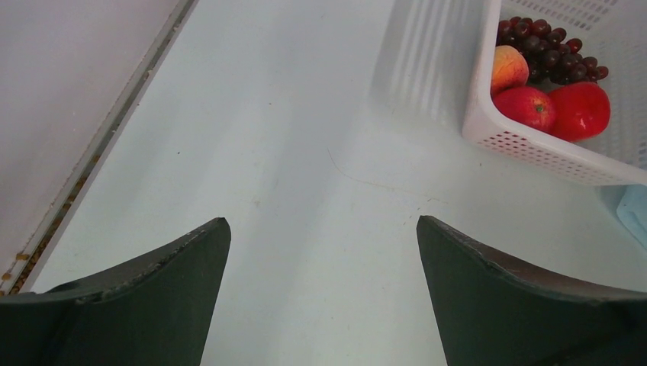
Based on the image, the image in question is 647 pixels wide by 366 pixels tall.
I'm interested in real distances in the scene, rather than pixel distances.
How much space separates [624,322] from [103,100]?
0.469 metres

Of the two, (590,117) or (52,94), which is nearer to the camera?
(52,94)

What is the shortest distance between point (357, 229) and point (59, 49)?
0.353m

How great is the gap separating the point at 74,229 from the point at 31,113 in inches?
4.66

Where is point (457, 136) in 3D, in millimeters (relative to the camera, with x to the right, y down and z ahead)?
(176, -62, 439)

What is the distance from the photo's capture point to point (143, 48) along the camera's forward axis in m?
0.418

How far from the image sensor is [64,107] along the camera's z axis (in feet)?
1.130

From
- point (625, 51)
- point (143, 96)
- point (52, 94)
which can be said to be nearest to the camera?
point (52, 94)

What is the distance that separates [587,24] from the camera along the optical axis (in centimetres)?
52.3

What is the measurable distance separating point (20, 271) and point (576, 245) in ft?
2.082

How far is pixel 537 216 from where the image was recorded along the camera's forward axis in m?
0.420

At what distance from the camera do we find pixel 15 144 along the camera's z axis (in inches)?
12.04

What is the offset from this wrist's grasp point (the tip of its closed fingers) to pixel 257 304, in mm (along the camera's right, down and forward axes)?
(-68, 104, 184)

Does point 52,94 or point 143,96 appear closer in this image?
point 52,94

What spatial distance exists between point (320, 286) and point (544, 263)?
28.0 cm

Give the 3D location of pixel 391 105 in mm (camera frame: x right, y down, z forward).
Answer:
(88, -104, 437)

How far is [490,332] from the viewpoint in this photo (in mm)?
85

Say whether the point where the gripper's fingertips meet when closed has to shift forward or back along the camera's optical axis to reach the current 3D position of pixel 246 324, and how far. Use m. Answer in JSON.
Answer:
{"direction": "forward", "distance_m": 0.176}

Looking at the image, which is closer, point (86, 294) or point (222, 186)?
point (86, 294)

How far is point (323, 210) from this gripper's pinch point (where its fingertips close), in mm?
227

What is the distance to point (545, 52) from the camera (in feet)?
1.448

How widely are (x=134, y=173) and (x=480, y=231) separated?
1.328 feet

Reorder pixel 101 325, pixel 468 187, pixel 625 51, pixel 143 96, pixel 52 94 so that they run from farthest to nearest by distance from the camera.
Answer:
pixel 625 51, pixel 468 187, pixel 143 96, pixel 52 94, pixel 101 325

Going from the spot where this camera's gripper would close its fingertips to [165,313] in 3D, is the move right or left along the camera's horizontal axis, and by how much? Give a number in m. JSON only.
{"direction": "left", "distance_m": 0.043}

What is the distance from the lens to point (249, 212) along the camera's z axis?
36.1cm

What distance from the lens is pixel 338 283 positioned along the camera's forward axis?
352 mm

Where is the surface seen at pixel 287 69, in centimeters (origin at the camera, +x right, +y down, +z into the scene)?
(-5.1, -14.9, 42.8)
